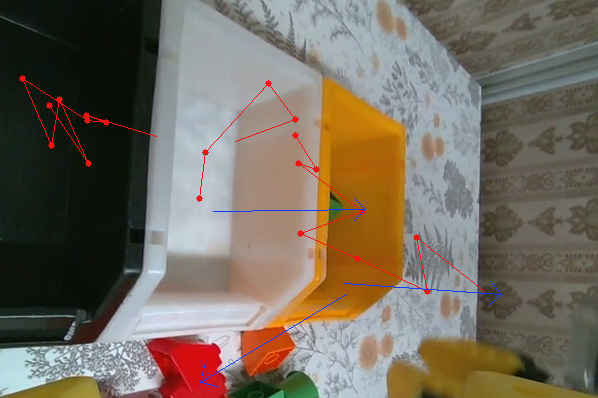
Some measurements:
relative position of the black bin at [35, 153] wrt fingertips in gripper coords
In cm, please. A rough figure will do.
Head 13 cm to the left, 2 cm up and 15 cm forward.
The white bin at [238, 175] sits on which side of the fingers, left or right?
Left, as far as I can tell.
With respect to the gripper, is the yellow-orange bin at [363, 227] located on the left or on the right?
Hmm, right.
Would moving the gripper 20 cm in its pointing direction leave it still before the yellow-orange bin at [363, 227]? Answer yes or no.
Yes.
